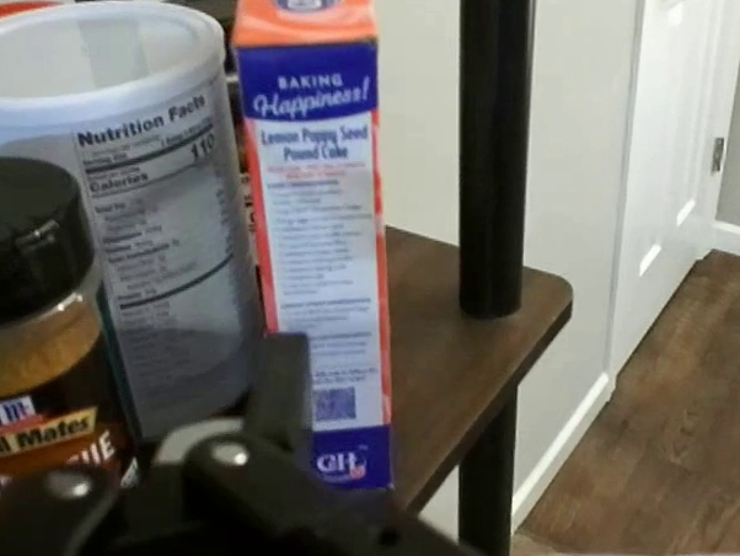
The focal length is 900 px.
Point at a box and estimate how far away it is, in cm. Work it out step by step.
Location: (306, 15)
Edge pixels: (256, 224), (382, 219)
Size in the image = sqrt((382 - 256)**2 + (224 - 219)**2) = 126 px
Actual size ~ 3.6 cm
Depth = focal length * actual size / size in the image = 900 * 3.6 / 126 = 25.7 cm
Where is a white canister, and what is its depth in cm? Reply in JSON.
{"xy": [137, 126], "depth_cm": 28.1}
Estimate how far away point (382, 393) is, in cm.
30.9
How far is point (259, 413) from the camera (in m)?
0.128
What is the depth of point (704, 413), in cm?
206.9
